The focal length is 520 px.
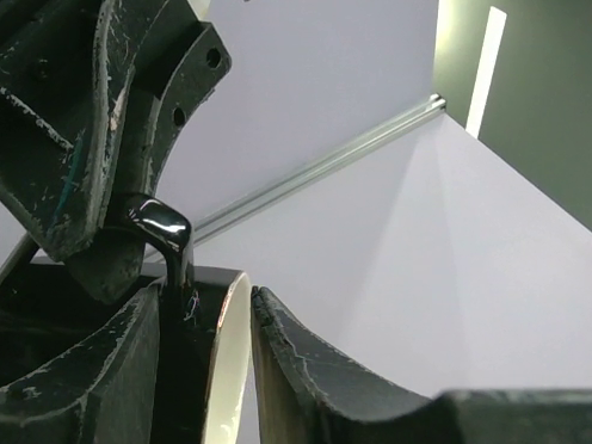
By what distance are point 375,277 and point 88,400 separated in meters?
0.84

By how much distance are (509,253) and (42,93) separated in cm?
84.2

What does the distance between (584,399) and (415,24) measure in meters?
0.97

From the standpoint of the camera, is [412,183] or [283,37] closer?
[283,37]

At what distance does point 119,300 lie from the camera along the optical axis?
0.15 m

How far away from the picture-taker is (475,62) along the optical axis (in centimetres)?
276.8

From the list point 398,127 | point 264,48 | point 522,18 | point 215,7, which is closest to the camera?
point 215,7

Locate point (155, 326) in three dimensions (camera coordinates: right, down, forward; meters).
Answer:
(-0.036, 0.027, 0.128)

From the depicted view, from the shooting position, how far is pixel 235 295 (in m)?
0.16

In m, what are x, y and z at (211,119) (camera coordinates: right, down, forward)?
(-0.138, -0.165, 0.828)

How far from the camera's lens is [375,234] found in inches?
37.07

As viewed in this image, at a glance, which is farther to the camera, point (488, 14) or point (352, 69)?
point (488, 14)

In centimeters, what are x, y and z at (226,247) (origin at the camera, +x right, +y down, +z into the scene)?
(-13.4, 4.8, 96.5)

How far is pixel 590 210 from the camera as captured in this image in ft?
8.63

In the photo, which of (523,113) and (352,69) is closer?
(352,69)

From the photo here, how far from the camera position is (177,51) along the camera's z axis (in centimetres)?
18.6

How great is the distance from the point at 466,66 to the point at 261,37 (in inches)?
90.09

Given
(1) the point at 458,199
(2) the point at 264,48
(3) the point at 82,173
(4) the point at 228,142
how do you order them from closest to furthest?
(3) the point at 82,173 < (2) the point at 264,48 < (4) the point at 228,142 < (1) the point at 458,199

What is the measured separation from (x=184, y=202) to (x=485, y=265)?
0.51 meters

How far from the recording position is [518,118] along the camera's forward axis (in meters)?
2.72

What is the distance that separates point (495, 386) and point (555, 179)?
7.194ft

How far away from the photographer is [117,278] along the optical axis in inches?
5.19

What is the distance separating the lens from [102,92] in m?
0.14
